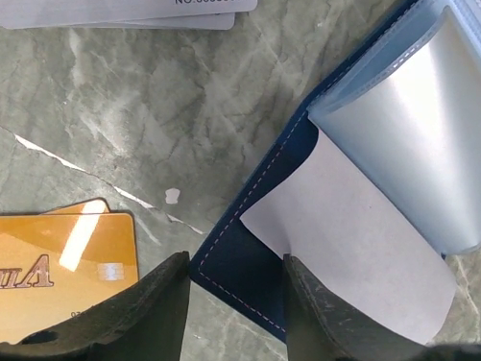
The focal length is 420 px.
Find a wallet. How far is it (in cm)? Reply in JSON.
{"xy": [452, 118], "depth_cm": 14.9}
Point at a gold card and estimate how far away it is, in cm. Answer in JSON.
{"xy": [20, 270], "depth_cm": 17.3}
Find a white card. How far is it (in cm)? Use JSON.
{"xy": [325, 219], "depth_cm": 14.8}
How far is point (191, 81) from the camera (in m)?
0.155
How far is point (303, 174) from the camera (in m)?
0.147
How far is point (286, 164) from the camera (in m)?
0.147
